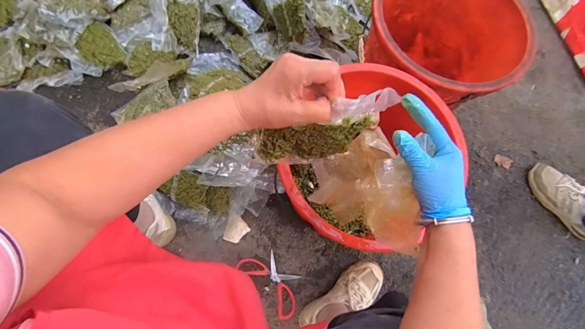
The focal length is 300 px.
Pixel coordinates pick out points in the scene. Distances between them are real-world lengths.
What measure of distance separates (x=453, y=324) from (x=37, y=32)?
3.425 feet

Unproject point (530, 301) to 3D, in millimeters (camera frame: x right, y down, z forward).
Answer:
(639, 368, 816)

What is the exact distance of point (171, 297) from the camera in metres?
0.42

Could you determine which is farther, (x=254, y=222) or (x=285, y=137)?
(x=254, y=222)

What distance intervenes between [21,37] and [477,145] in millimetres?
1313

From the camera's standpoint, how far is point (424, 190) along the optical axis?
0.34 meters

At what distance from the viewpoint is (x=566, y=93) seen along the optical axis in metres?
0.98

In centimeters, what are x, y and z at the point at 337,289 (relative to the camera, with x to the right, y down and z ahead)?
(11.1, 30.6, 74.2)

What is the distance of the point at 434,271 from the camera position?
0.32 meters

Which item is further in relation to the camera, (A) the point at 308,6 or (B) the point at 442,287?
(A) the point at 308,6

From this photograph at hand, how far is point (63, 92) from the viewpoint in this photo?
0.88m

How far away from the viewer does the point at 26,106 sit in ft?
1.31

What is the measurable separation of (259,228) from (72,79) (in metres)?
0.69

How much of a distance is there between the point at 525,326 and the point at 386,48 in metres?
0.81

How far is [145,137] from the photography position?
11.66 inches

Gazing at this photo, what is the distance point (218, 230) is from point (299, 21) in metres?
0.59

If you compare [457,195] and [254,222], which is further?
[254,222]

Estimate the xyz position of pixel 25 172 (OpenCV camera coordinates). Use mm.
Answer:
(-223, 7, 253)

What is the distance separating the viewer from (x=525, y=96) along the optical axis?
970 mm

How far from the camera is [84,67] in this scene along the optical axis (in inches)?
32.14

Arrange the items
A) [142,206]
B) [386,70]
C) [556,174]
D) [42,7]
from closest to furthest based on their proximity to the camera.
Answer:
[386,70] → [142,206] → [42,7] → [556,174]

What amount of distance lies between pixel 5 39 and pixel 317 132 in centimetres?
94.1

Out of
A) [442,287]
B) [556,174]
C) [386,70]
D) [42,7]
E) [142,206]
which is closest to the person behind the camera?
[442,287]
